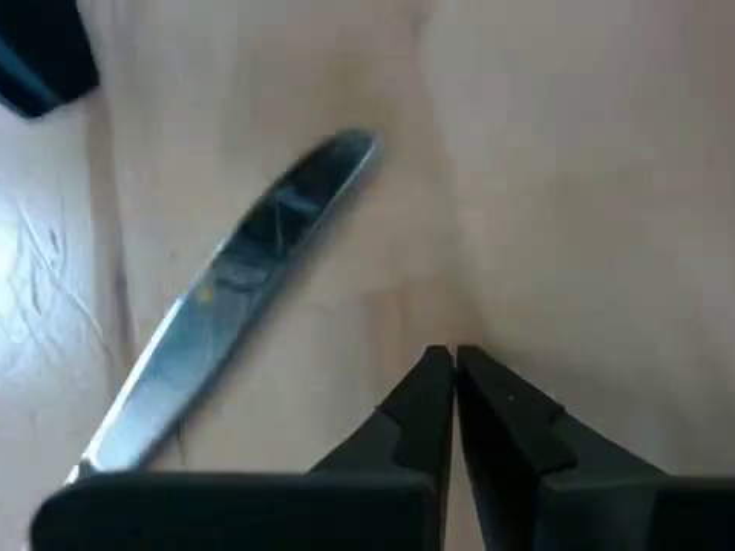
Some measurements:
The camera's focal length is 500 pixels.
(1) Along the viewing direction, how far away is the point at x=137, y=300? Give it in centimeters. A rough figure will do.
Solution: 13 cm
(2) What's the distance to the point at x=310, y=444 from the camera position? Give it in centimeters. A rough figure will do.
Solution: 11 cm
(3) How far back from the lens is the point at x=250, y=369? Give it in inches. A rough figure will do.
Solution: 5 in
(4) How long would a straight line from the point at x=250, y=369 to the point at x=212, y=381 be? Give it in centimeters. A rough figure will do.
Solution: 1 cm
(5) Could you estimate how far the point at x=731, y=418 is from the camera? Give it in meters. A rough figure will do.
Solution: 0.09 m
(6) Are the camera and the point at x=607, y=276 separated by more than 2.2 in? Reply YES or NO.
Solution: YES
